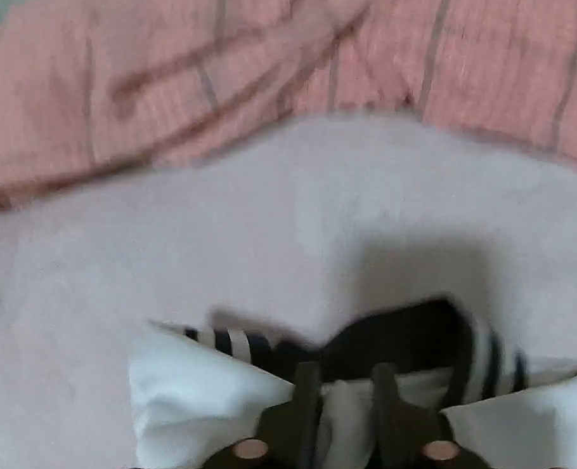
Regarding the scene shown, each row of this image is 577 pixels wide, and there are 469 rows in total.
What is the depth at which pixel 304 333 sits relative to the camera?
0.662 ft

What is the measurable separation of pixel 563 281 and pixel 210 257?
218mm

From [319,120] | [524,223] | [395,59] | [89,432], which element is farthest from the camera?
[319,120]

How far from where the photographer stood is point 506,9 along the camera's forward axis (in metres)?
0.23

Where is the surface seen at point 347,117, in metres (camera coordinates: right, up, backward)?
(0.047, 0.098, -0.313)

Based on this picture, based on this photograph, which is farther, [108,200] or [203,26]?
[108,200]

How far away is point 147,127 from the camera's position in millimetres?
297

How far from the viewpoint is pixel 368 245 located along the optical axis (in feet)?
0.75

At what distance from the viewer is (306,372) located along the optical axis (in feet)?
0.36

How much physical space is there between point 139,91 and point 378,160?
0.658 feet

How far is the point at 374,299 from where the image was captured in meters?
0.20

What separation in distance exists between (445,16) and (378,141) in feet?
0.38

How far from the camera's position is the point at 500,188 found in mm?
233

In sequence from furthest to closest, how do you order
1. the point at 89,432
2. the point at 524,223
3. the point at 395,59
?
the point at 395,59, the point at 524,223, the point at 89,432

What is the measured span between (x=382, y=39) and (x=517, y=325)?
23.1 centimetres

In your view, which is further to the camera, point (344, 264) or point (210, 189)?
point (210, 189)

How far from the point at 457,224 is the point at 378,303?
7.3cm

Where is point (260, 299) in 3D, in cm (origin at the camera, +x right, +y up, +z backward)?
(-1.6, -3.7, -22.2)

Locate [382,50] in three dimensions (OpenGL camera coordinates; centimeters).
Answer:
(6.8, 14.7, -27.8)

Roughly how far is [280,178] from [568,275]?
0.20 metres

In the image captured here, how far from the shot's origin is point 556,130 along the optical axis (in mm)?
222

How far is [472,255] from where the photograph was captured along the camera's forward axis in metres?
0.21
